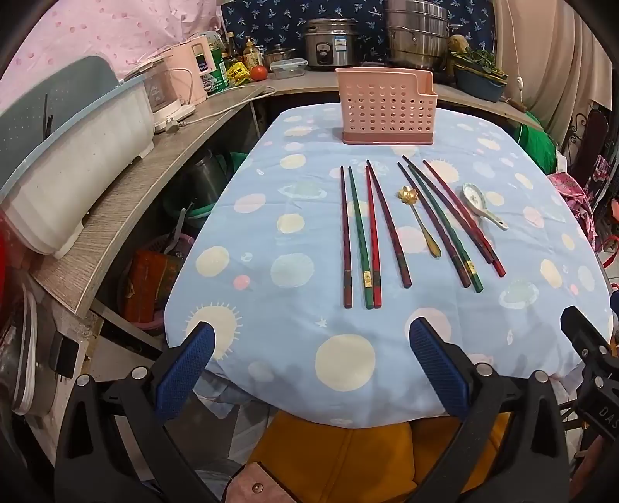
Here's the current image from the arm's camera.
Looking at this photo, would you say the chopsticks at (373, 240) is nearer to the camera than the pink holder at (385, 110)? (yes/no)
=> yes
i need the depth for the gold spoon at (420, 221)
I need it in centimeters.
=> It's about 27.8 centimeters away.
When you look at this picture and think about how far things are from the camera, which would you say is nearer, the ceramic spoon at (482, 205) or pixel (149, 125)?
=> The ceramic spoon at (482, 205), by the look of it.
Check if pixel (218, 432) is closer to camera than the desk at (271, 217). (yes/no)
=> no
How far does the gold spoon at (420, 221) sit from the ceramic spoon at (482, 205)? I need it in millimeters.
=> The distance is about 115 millimeters.
